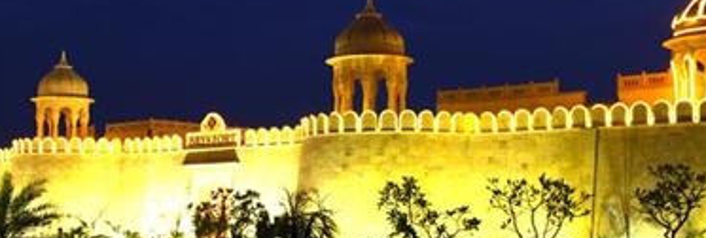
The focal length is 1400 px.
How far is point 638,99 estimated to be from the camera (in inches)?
1328

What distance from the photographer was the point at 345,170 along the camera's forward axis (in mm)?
28181

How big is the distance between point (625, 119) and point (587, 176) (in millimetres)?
1312

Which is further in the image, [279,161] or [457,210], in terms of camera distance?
[279,161]

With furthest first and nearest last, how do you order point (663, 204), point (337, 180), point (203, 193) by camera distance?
1. point (203, 193)
2. point (337, 180)
3. point (663, 204)

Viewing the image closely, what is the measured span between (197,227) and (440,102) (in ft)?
28.7

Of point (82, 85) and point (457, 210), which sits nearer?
point (457, 210)

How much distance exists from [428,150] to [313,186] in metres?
2.59

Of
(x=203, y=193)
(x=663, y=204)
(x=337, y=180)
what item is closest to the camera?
(x=663, y=204)

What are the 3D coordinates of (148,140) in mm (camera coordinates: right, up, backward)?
(-5222, -563, -35511)

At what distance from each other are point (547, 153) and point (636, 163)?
75.8 inches

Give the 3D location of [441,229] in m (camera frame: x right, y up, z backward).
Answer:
(1.60, -2.00, -25.56)

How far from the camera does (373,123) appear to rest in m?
28.1

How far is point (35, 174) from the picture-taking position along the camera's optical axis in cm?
3669

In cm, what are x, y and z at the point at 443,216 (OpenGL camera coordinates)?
(176, -189, -2746)

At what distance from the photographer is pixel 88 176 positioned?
36157 mm

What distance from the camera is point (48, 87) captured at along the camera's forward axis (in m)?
38.2

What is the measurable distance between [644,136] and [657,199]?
2.65 metres

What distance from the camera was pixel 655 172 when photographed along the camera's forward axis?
25.0 metres

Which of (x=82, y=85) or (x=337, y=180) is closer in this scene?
(x=337, y=180)

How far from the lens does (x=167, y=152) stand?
35.1 meters

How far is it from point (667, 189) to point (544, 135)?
3843 millimetres

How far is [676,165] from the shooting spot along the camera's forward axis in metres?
25.3
